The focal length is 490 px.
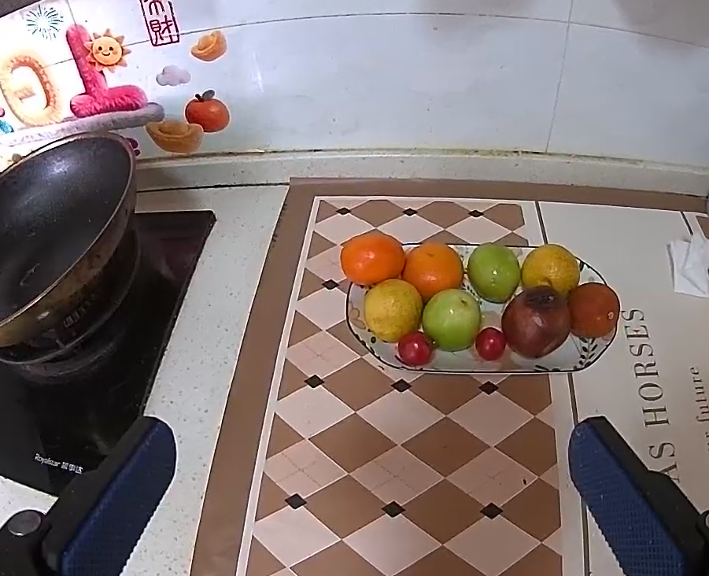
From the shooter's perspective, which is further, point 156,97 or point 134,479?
point 156,97

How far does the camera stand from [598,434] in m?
0.10

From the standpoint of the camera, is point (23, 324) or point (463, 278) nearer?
point (23, 324)

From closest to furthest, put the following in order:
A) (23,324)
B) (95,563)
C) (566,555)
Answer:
(95,563) < (566,555) < (23,324)

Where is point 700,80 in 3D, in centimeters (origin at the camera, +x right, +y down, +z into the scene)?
(43.7, -26.2, 45.3)

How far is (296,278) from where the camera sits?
1.795ft

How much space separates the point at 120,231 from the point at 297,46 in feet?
0.95

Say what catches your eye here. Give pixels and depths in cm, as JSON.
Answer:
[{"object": "fruit", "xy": [452, 319], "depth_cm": 42.2}, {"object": "wok", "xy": [31, 245], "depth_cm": 52.9}, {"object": "mat", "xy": [411, 492], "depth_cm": 38.6}, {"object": "plate", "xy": [600, 348], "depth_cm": 42.5}]

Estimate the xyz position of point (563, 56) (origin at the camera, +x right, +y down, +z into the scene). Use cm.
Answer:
(24.2, -26.9, 47.6)

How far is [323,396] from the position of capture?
0.45 m

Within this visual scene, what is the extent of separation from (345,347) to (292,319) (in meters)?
0.07

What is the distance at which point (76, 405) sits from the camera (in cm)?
45.4

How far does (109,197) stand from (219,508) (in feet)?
1.22

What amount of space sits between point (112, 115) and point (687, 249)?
0.79m

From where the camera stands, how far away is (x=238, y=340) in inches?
19.71

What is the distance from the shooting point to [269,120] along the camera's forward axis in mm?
594

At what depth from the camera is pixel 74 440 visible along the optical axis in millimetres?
428

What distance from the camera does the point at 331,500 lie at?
0.39 meters
